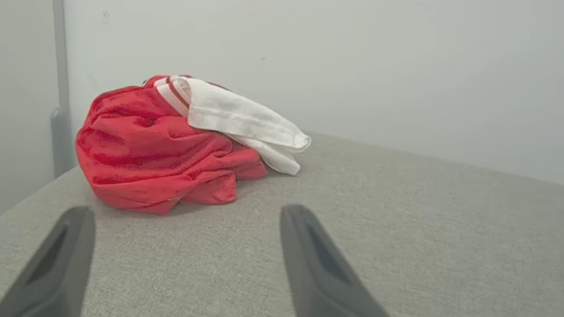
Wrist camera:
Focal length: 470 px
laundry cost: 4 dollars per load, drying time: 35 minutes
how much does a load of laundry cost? 4 dollars per load
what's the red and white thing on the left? it looks like a bunched-up piece of clothing, red with a white part sticking out.
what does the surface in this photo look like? it's a plain grey surface with a slightly speckled texture.
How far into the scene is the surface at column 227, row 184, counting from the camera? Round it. 39 centimeters
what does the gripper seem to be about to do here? it looks like it may be about to pick up or fold the crumpled clothing, though it isn't touching it yet.
